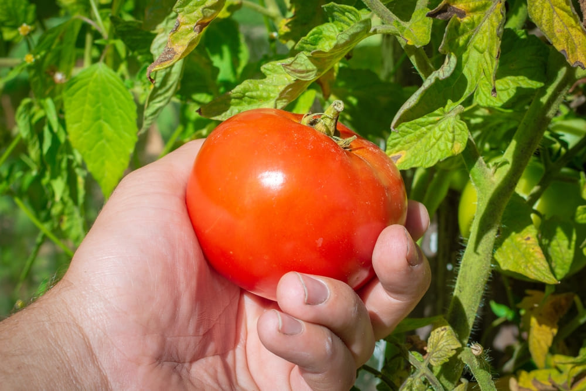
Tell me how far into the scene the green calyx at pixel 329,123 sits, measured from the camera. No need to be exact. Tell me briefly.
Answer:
371 mm, roughly.
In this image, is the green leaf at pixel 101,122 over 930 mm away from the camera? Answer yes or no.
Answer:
No.
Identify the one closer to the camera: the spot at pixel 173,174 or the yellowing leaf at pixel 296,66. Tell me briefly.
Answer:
The yellowing leaf at pixel 296,66, I think.
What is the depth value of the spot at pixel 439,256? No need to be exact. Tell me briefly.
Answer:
Close to 523 mm.
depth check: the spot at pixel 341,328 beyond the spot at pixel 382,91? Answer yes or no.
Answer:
No.
